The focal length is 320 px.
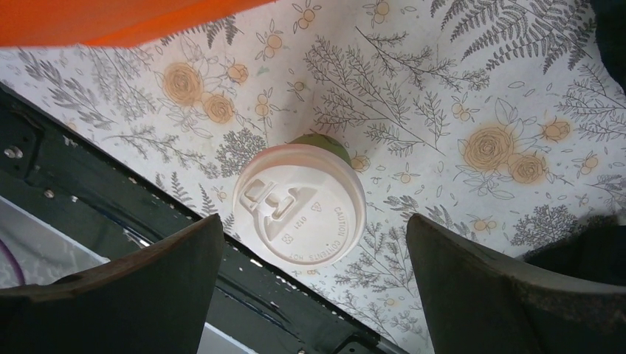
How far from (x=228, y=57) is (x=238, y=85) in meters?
0.026

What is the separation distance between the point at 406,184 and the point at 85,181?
349 mm

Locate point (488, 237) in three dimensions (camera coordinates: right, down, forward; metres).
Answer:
(0.172, 0.056, 0.317)

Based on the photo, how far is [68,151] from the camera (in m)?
0.344

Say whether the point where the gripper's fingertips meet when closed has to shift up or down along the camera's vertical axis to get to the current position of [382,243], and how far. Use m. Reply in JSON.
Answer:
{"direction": "down", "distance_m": 0.047}

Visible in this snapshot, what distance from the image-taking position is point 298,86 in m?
0.290

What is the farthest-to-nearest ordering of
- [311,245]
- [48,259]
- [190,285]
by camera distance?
[48,259] → [311,245] → [190,285]

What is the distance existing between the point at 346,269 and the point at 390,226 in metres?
0.071

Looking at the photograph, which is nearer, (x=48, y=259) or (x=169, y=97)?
(x=169, y=97)

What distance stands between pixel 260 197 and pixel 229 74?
152 mm

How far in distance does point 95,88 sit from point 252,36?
6.78 inches

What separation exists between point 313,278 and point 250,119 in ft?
0.618

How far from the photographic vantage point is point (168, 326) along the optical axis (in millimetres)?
95

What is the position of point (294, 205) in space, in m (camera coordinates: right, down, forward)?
(-0.013, 0.015, 0.200)

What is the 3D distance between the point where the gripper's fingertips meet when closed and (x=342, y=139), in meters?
0.165

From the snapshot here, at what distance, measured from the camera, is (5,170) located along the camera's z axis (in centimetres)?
35.6

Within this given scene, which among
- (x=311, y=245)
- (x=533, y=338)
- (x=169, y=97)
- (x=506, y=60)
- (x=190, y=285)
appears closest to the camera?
(x=533, y=338)

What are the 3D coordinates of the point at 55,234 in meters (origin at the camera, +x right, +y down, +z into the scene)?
(-0.319, 0.066, 0.387)

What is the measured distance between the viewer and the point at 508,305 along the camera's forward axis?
0.070 metres

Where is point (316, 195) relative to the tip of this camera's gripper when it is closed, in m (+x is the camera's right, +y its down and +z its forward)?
(0.001, -0.009, 0.046)

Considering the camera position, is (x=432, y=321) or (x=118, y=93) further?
(x=118, y=93)

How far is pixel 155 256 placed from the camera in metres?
0.093

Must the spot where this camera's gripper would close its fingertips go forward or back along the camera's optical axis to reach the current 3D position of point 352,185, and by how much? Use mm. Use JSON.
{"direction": "forward", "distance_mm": 44}

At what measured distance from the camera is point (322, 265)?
0.214 m

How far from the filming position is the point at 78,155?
0.344 metres

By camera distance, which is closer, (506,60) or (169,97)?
(506,60)

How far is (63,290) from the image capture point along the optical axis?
0.063 meters
